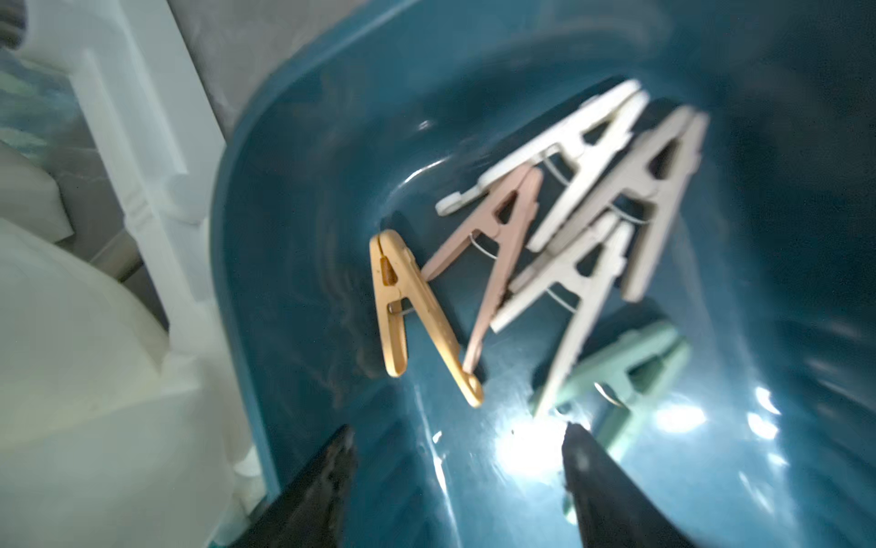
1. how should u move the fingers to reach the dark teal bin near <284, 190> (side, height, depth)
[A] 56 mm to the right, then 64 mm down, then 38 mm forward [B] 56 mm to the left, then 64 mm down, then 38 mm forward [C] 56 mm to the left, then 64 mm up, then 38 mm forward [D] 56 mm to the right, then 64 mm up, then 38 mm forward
[C] 56 mm to the left, then 64 mm up, then 38 mm forward
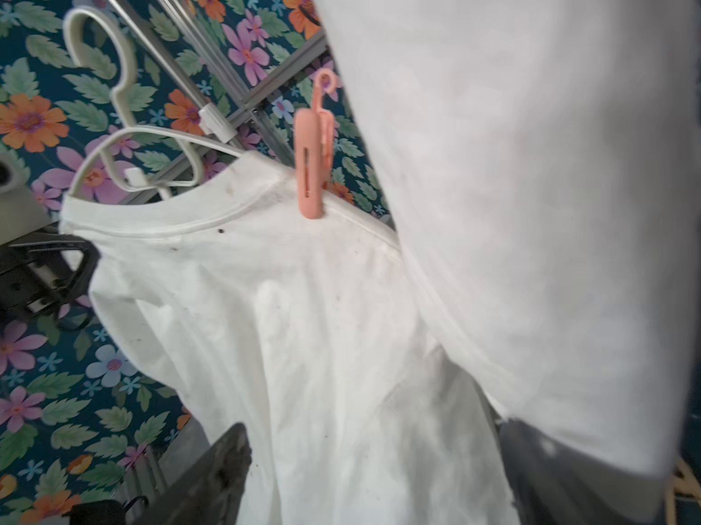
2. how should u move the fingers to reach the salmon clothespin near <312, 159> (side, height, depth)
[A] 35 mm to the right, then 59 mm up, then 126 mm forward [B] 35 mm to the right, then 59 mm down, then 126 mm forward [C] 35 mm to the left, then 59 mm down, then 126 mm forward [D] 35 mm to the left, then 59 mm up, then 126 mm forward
[D] 35 mm to the left, then 59 mm up, then 126 mm forward
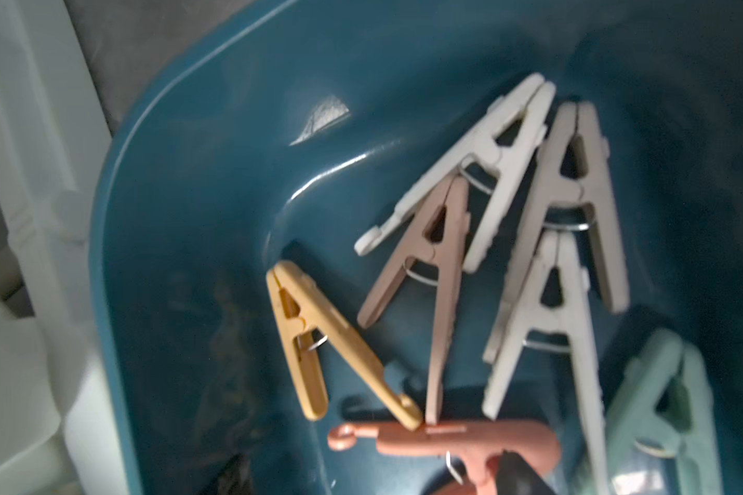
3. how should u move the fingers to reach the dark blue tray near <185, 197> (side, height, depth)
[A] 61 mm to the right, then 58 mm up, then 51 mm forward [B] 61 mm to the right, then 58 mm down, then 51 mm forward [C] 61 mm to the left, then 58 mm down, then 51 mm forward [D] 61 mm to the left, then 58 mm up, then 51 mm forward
[D] 61 mm to the left, then 58 mm up, then 51 mm forward
